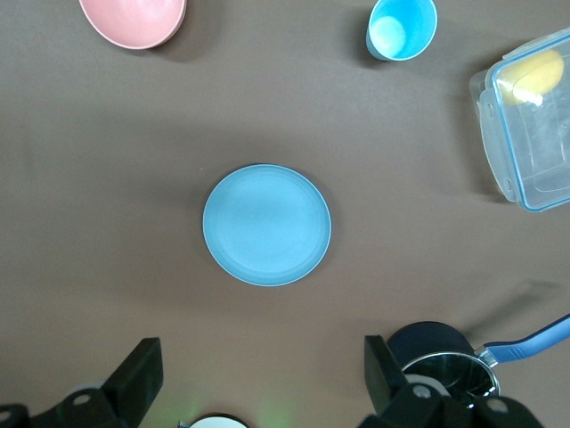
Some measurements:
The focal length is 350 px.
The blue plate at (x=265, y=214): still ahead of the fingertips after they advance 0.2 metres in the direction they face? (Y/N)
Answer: Y.
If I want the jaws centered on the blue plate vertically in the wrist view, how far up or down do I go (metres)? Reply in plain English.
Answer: That's 0.017 metres up, gripper frame.
